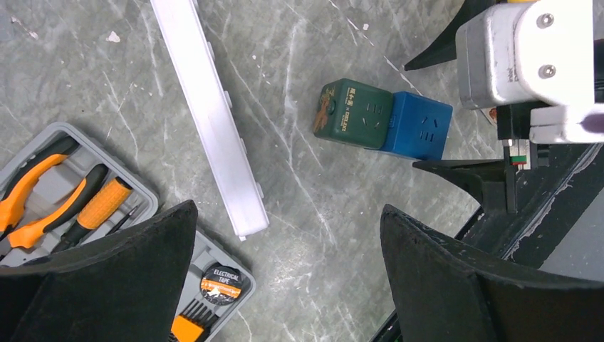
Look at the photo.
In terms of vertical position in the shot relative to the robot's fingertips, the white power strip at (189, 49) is further up.
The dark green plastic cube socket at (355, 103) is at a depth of 28.2 cm.
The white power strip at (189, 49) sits 23.7 cm from the camera.
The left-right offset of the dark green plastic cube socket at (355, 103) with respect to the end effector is 5.5 cm right.
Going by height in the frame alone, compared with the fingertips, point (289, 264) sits lower.
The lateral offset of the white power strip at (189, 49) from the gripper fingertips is 8.2 cm left.
